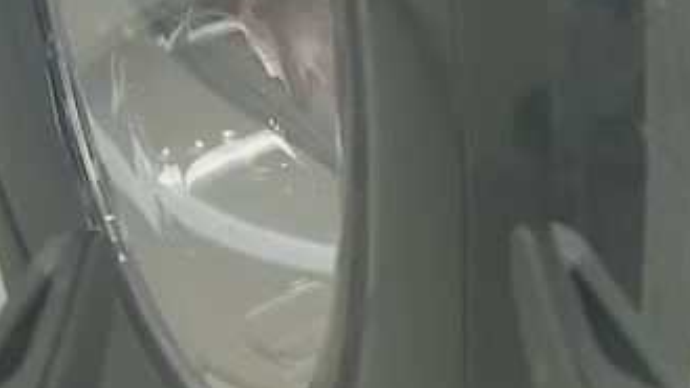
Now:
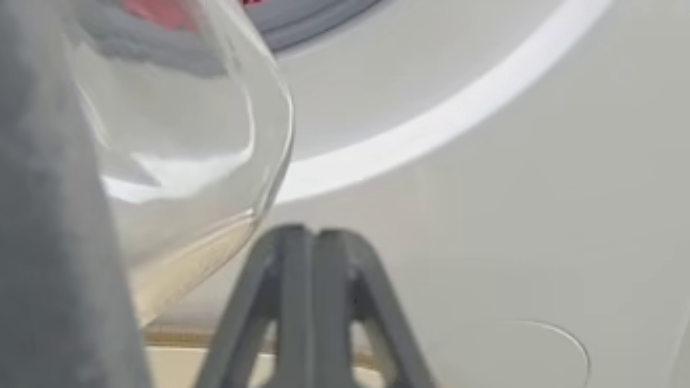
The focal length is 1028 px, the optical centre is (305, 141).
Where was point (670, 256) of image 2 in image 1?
out of view
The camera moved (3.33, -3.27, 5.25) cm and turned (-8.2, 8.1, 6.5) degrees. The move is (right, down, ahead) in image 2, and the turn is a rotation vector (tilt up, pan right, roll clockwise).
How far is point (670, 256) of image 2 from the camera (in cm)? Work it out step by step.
In image 1: out of view, so can't triangulate
Estimated depth ≈ 52.8 cm
